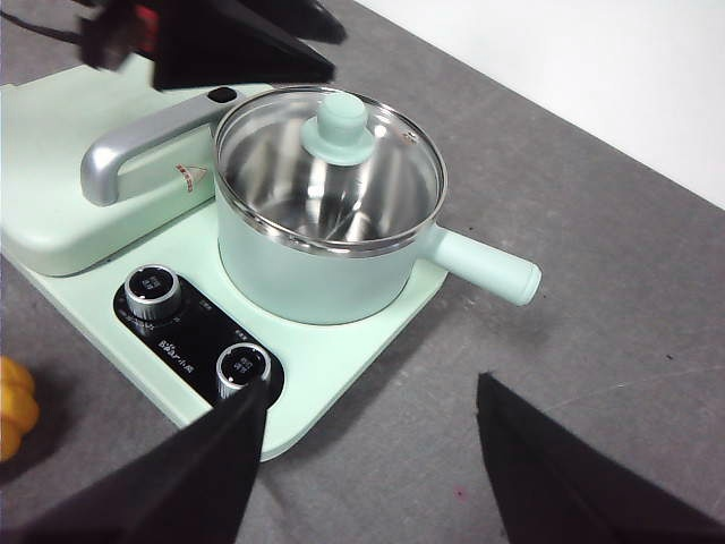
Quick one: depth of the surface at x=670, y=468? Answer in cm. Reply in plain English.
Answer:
Looks like 41.3 centimetres.
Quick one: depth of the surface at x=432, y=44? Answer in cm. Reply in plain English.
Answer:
Looks like 77.0 centimetres.
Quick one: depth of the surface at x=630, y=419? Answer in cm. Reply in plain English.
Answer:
Looks like 43.4 centimetres.
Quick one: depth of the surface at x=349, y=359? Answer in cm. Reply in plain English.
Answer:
Looks like 35.4 centimetres.
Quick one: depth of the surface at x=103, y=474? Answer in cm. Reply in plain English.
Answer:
Looks like 32.8 centimetres.
